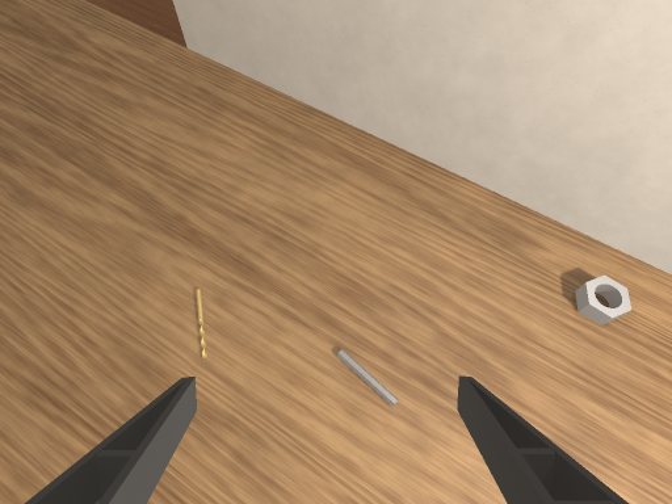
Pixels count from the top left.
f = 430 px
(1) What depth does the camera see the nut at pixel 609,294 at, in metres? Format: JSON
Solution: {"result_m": 0.417}
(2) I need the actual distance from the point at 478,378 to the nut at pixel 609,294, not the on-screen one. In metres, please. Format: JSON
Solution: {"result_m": 0.160}
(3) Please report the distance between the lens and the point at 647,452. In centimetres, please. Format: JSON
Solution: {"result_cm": 35.6}
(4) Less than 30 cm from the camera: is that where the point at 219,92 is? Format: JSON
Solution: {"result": false}
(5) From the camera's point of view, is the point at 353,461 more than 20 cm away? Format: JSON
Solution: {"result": true}
